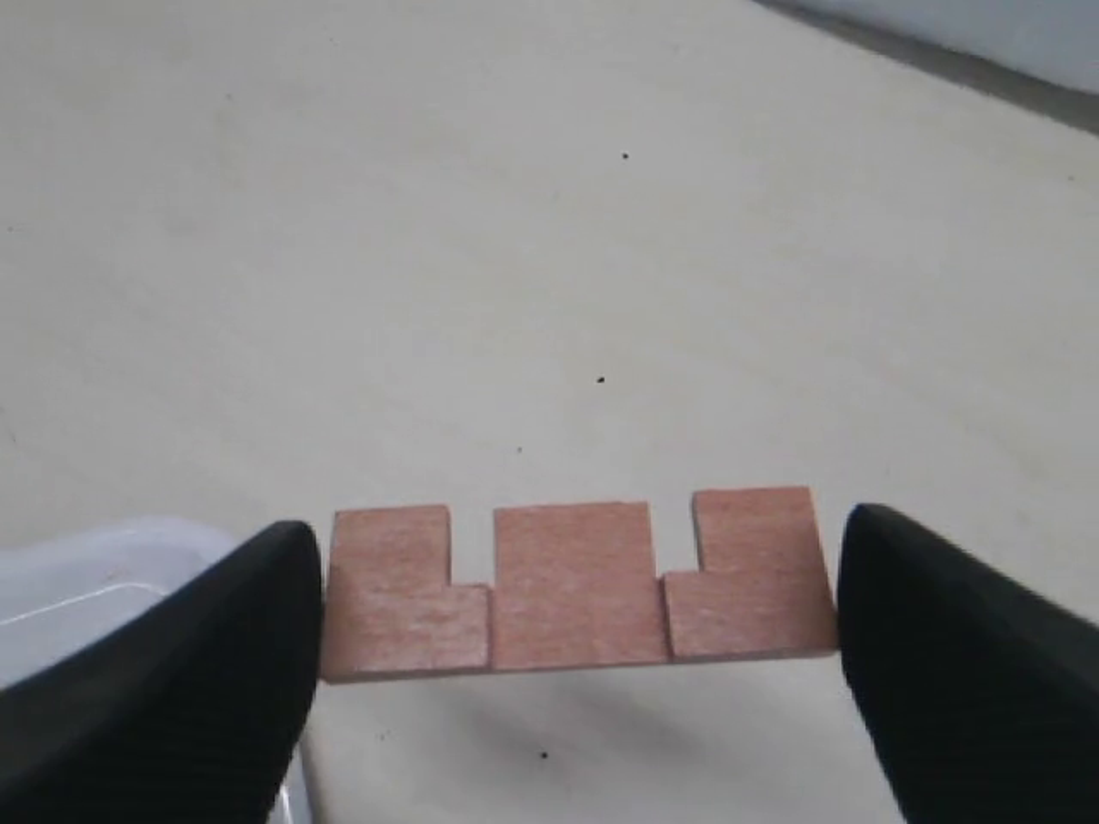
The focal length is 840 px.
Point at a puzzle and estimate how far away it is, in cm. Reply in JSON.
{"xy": [577, 601], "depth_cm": 12.9}
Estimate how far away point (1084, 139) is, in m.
0.30
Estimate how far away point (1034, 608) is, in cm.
8.7
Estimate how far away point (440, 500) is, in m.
0.21
